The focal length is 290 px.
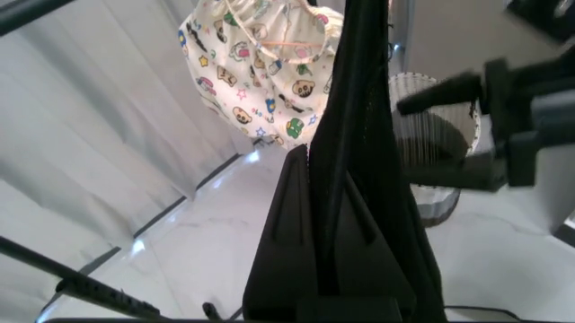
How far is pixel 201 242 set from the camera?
142.2 centimetres

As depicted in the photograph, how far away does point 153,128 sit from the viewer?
4.455 feet

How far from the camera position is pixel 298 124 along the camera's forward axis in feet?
2.32

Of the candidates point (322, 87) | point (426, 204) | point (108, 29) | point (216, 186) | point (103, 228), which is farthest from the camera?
point (216, 186)

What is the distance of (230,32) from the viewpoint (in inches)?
22.22

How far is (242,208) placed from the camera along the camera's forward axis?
1.49m

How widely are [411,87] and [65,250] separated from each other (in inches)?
68.42

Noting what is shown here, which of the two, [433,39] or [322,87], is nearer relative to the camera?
[322,87]

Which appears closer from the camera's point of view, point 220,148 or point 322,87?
point 322,87

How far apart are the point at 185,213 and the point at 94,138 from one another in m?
0.58

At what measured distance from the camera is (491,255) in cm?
104.4

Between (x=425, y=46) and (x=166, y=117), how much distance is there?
1.40 m

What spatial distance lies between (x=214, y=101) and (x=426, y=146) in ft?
3.09

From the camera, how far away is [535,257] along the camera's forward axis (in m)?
1.00

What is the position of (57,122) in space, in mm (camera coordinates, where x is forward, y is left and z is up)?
(1075, 857, 155)

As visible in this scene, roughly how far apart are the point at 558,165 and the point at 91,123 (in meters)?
1.88

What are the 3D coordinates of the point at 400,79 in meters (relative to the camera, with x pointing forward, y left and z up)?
(1.122, -0.436, 0.326)

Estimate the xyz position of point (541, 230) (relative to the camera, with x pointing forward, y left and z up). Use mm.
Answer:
(1049, -918, -239)

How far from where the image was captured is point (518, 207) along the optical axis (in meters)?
1.12

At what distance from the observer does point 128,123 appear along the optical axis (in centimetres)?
126.4

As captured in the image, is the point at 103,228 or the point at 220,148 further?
the point at 220,148

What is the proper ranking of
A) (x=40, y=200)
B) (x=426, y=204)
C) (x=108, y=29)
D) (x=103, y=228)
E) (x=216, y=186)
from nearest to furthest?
(x=426, y=204)
(x=108, y=29)
(x=40, y=200)
(x=103, y=228)
(x=216, y=186)

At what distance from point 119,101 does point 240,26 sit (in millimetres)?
895
